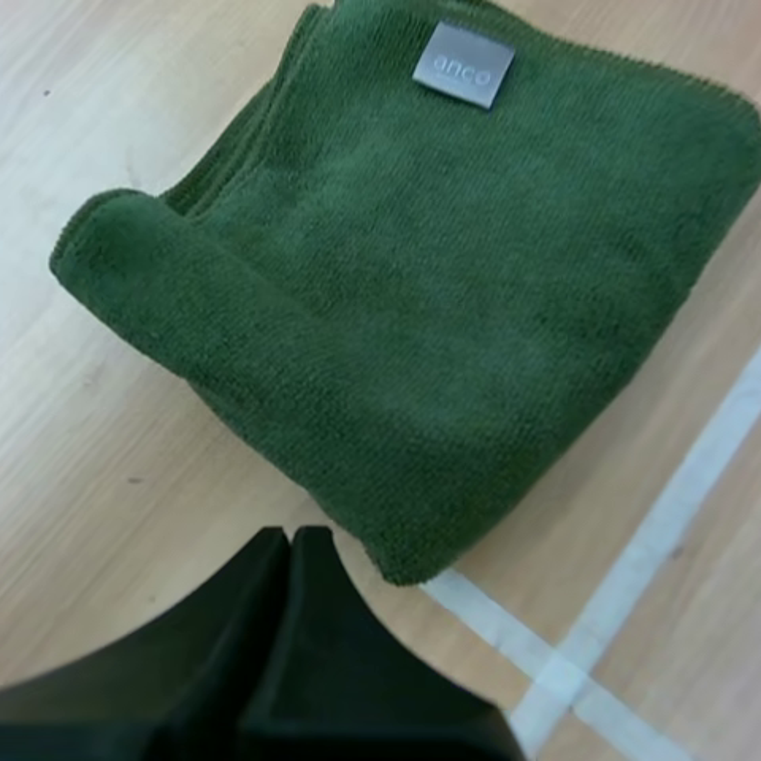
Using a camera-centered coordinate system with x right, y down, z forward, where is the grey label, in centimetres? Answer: (3.6, -11.9, 22.7)
